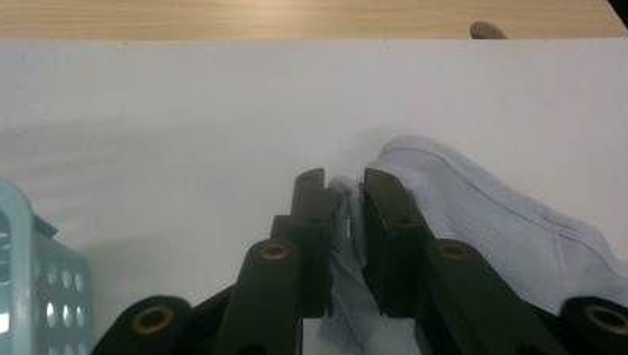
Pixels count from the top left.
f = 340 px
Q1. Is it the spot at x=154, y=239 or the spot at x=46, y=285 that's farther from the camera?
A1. spot at x=154, y=239

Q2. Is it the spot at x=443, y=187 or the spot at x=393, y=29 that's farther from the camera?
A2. spot at x=393, y=29

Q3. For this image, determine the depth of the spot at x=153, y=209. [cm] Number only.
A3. 19.4

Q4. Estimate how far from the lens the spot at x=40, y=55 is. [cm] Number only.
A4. 20.9

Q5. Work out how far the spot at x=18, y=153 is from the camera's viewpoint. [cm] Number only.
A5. 18.5

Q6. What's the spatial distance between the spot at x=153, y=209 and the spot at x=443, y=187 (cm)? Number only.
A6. 17.5

